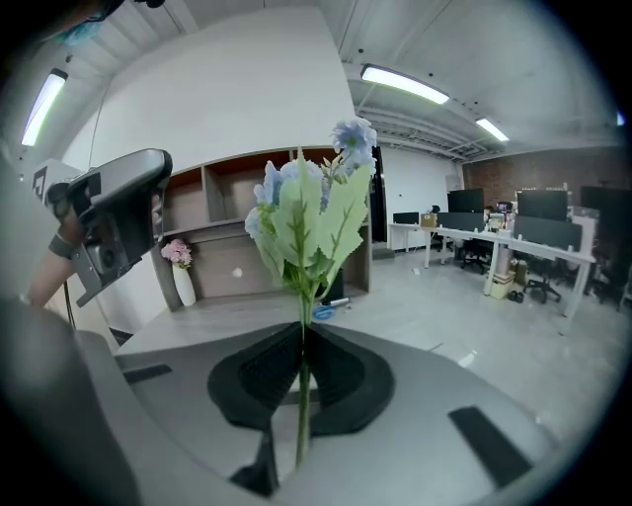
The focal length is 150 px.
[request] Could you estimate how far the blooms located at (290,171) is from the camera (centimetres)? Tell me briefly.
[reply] Measured from the camera, the blooms located at (290,171) is 10.2 centimetres away.
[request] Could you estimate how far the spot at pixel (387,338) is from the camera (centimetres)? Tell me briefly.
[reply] Measured from the camera, the spot at pixel (387,338) is 32.5 centimetres away.
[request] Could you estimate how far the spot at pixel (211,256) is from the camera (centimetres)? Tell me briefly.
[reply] Measured from the camera, the spot at pixel (211,256) is 60.3 centimetres away.
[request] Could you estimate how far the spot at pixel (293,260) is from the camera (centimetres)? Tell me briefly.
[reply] Measured from the camera, the spot at pixel (293,260) is 10.7 centimetres away.
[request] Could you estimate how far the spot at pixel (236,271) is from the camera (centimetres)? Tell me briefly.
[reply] Measured from the camera, the spot at pixel (236,271) is 63.2 centimetres away.
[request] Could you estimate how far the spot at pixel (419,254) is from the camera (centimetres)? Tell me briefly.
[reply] Measured from the camera, the spot at pixel (419,254) is 311.1 centimetres away.
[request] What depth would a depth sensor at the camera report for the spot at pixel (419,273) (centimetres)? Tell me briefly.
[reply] The estimated depth of the spot at pixel (419,273) from the camera is 218.8 centimetres.
